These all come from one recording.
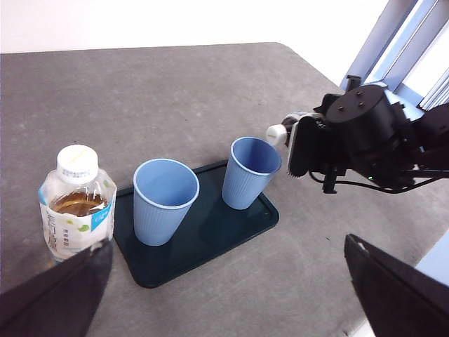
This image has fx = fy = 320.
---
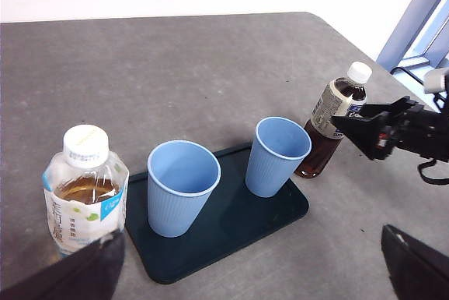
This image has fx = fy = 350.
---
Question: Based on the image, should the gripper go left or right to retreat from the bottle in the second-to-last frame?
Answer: right

